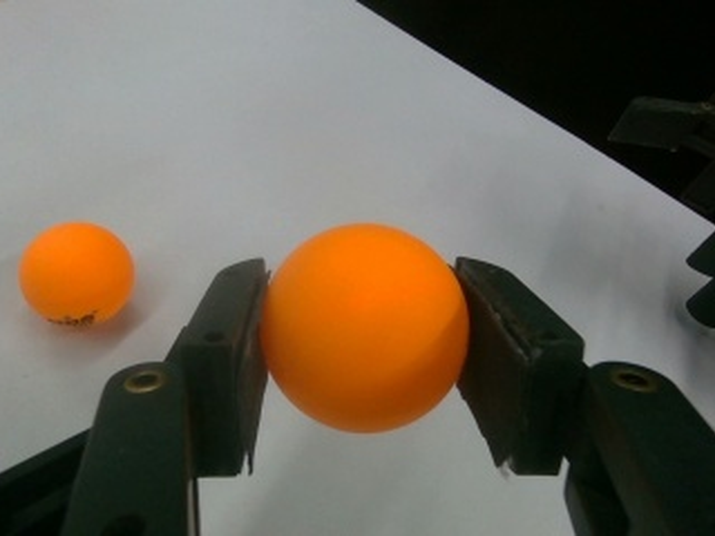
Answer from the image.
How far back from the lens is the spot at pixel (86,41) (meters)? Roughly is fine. 0.29 metres.
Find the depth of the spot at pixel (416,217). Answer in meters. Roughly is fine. 0.30 metres.
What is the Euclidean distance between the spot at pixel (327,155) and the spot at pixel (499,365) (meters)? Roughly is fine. 0.25 metres.
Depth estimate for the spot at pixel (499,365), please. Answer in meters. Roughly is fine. 0.08 metres.
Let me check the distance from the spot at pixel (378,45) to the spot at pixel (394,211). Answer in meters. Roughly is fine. 0.21 metres.
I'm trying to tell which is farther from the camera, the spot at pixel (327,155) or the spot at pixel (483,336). The spot at pixel (327,155).
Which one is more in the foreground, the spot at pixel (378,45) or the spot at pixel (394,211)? The spot at pixel (394,211).
